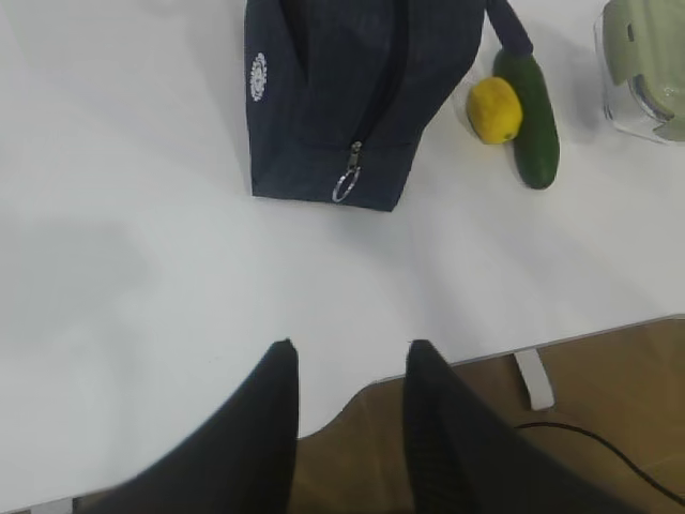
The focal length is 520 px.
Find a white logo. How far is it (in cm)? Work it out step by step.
Position in the image: (258, 75)
Endpoints: (259, 53), (259, 100)
Apparent size = 100 - 53 = 47 px
Actual size ~ 3.8 cm
Depth = focal length * actual size / apparent size = 520 * 3.8 / 47 = 42.0 cm
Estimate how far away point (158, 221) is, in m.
0.401
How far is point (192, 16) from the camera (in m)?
0.495
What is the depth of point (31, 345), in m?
0.342
